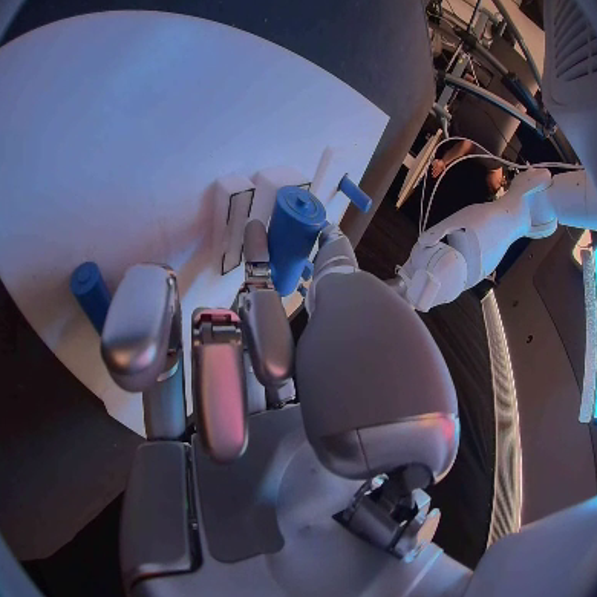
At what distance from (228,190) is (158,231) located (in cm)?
4.1

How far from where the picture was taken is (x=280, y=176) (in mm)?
128

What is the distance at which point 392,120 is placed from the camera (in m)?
0.260

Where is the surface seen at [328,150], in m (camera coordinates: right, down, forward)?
(0.028, -0.109, 0.169)

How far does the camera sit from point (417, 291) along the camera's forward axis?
0.943 ft

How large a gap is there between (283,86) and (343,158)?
0.408 ft

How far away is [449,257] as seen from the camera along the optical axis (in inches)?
10.74

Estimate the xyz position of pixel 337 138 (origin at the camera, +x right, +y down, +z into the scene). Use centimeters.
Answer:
(3.7, -12.1, 17.0)

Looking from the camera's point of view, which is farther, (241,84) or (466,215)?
(466,215)

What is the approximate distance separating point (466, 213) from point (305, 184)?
1.124 feet

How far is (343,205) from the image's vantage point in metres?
0.301

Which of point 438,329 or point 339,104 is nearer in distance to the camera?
point 339,104

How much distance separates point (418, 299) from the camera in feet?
0.931

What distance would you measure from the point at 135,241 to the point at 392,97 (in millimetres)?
311

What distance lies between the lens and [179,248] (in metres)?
0.106

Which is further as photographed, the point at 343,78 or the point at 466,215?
the point at 466,215

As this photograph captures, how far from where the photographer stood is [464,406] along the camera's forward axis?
1173 mm
